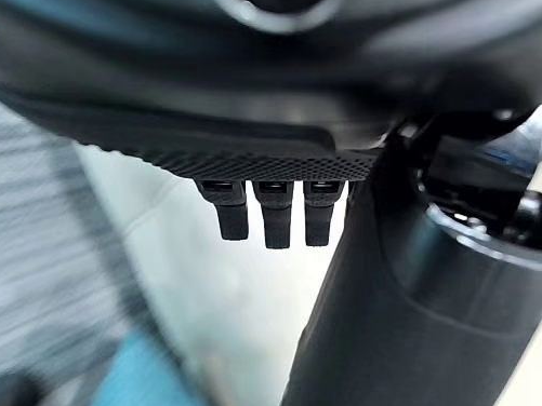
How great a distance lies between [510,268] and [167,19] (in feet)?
0.204

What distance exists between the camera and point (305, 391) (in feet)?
0.246

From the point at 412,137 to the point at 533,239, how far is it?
0.030 meters

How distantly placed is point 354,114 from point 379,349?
43 millimetres

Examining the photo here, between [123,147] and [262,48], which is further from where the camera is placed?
[123,147]

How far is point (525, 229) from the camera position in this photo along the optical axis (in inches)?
2.19

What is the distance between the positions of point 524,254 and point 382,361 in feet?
0.104

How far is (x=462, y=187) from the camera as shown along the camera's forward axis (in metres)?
0.057

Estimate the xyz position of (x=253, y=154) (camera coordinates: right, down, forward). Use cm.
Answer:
(-0.4, -1.1, 7.3)

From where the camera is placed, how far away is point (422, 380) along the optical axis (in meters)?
0.057

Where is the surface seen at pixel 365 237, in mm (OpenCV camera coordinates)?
(18, 6, 59)

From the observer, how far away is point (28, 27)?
0.167ft

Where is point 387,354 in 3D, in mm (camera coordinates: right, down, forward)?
(22, 29, 58)

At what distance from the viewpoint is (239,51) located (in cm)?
5.0

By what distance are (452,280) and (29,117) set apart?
0.076 meters

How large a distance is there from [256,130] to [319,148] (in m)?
0.014

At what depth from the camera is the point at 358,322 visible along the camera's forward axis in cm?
6.0

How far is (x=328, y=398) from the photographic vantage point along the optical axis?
6.9cm

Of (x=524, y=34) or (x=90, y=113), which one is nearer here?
(x=524, y=34)

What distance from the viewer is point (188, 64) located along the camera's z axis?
0.173 ft

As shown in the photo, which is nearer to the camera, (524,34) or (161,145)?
(524,34)
